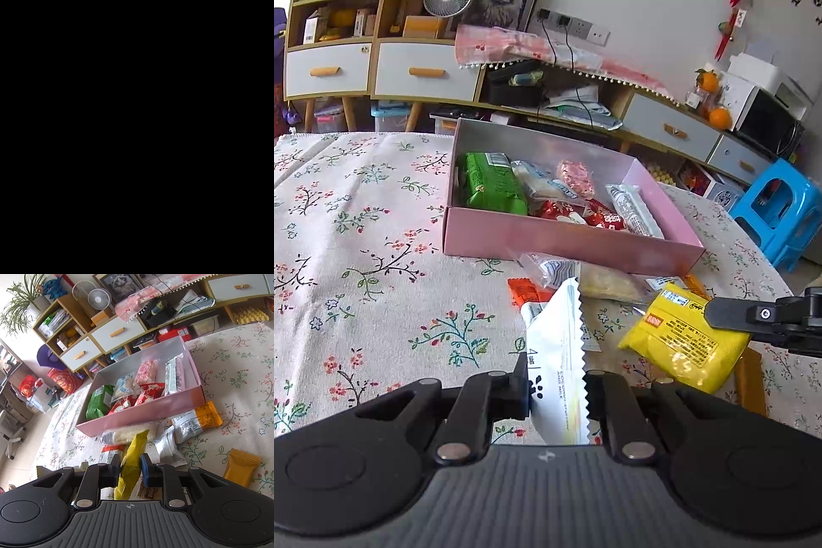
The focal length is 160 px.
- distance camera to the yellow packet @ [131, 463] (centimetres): 12.0
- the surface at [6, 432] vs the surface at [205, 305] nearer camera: surface at [205, 305]
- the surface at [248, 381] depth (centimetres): 20.6
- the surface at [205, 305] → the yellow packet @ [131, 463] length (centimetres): 102.0
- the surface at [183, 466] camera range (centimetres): 18.4
